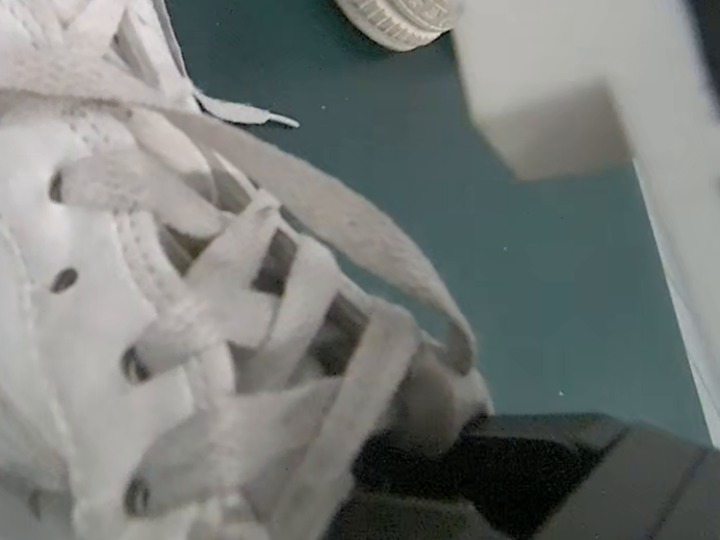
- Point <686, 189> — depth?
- 6cm
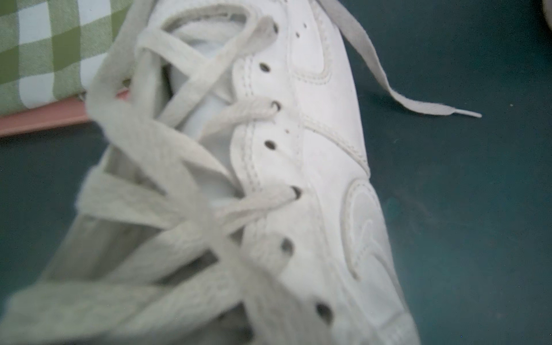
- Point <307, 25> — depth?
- 9cm
